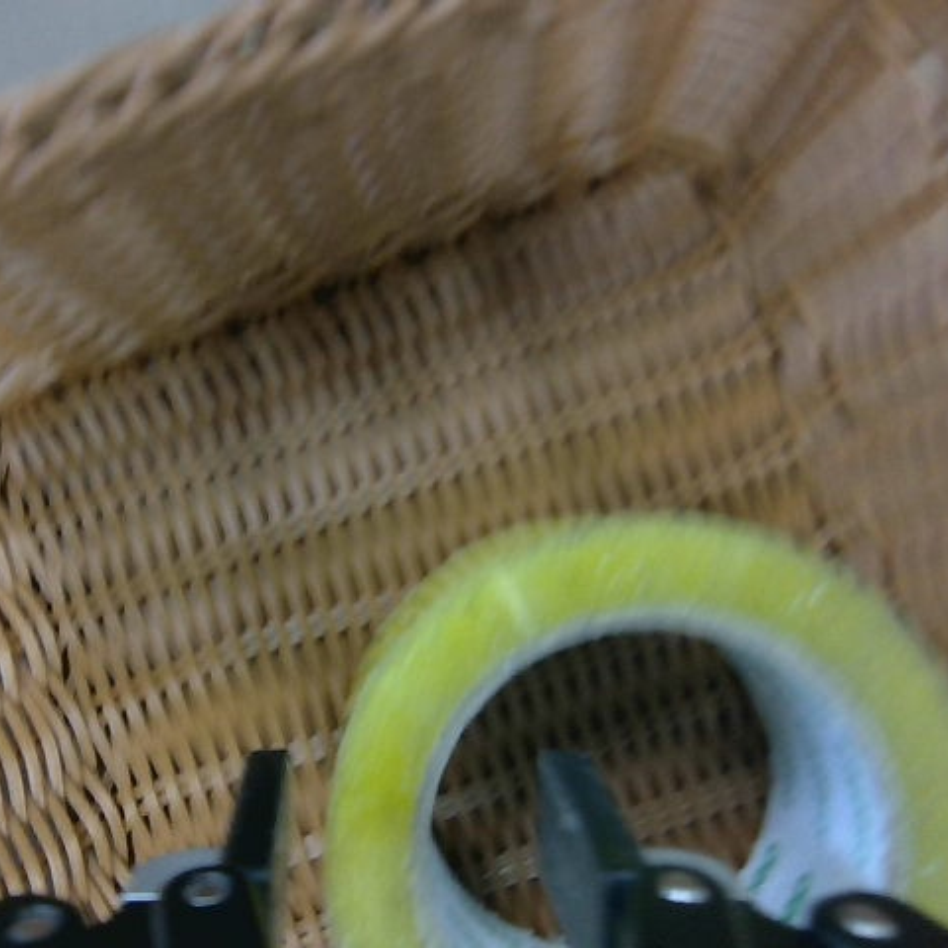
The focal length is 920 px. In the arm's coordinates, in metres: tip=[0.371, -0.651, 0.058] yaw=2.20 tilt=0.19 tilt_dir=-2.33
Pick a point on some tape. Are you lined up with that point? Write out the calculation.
Tape: pixel (858, 710)
Where the gripper would land: (412, 791)
Offset right in the image ~ 0.085 m
Offset up in the image ~ 0.013 m
Image right, in the arm's axes = (cos(yaw), sin(yaw)) = (cos(2.20), sin(2.20)) = (-0.589, 0.808)
Image up, in the arm's axes = (-sin(yaw), cos(yaw)) = (-0.808, -0.589)
Move = offset right * image right + offset up * image up = 0.085 * (-0.589, 0.808) + 0.013 * (-0.808, -0.589) = (-0.061, 0.061) m
Goal = tip + move = (0.371, -0.651) + (-0.061, 0.061) = (0.310, -0.590) m
Distance to move = sqrt((-0.061)**2 + 0.061**2) = 0.086 m
Lined up (within 0.02 m)? 0.086 >= 0.02, so no
